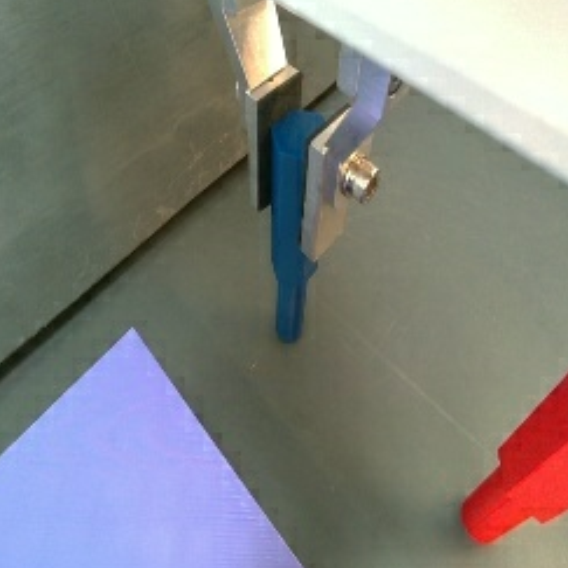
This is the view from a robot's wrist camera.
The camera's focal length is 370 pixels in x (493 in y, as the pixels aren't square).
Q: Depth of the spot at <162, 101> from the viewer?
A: around 24.0 cm
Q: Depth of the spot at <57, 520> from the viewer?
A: around 11.3 cm
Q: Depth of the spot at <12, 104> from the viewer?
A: around 19.6 cm
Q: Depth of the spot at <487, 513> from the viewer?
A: around 14.3 cm
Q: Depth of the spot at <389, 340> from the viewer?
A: around 20.6 cm
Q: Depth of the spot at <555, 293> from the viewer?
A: around 21.8 cm
